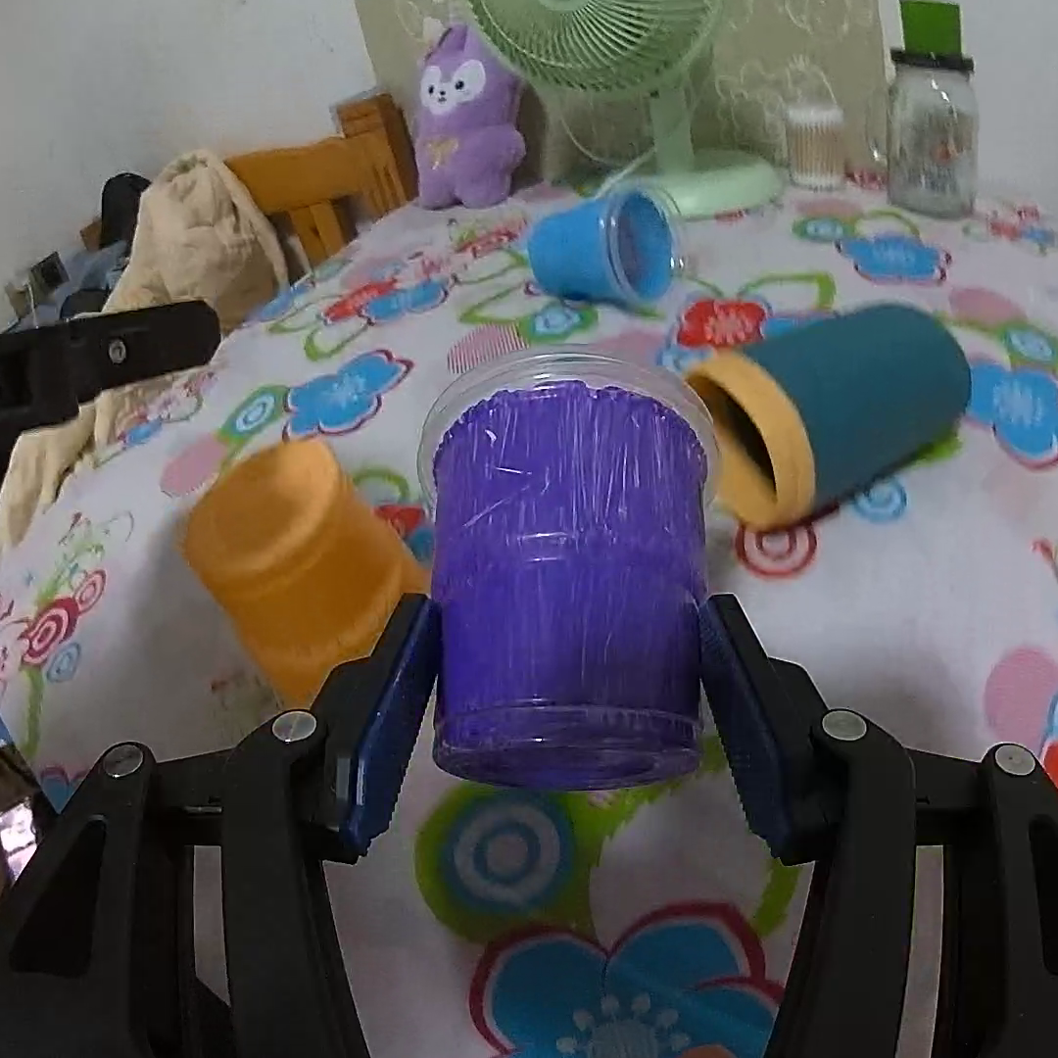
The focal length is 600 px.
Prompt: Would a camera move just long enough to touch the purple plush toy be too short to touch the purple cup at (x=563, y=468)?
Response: No

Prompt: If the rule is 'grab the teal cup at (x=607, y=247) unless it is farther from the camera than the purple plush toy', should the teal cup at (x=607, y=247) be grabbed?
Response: Yes

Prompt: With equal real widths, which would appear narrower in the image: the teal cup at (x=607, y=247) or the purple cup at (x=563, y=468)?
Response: The teal cup

